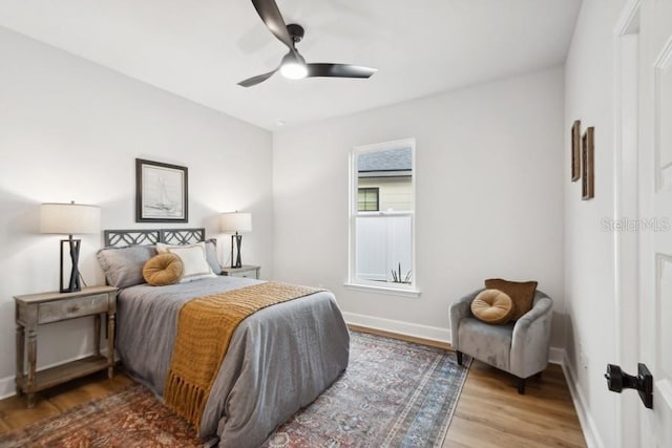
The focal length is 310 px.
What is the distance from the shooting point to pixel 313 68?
228 cm

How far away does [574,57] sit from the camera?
90.4 inches

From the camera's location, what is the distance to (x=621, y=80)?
1.16 metres

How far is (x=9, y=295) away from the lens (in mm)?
2324

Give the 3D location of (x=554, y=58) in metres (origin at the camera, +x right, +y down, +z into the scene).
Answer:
(1.92, -1.45, 2.69)

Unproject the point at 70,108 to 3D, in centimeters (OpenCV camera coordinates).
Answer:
(-230, -100, 266)

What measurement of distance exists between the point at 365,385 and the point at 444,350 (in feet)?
3.56

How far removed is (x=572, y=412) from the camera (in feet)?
6.74

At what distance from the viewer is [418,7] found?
6.82 ft

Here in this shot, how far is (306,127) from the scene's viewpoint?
443 cm

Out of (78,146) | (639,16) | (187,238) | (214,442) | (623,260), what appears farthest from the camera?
(187,238)

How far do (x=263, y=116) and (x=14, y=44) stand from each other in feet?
7.62

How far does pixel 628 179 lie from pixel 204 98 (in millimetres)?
3789

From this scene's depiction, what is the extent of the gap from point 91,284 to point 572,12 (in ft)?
14.3

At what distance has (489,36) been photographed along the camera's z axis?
2387 millimetres

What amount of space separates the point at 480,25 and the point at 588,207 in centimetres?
149

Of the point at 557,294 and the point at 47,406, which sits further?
the point at 557,294

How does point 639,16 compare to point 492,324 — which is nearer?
point 639,16

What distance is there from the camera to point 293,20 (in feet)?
7.16

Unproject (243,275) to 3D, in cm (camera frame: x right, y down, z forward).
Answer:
(-115, 64, 380)

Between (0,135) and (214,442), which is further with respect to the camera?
(0,135)

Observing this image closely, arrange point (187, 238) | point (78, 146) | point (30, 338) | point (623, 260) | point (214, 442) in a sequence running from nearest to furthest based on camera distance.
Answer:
1. point (623, 260)
2. point (214, 442)
3. point (30, 338)
4. point (78, 146)
5. point (187, 238)

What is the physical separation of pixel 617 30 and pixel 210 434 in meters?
2.74
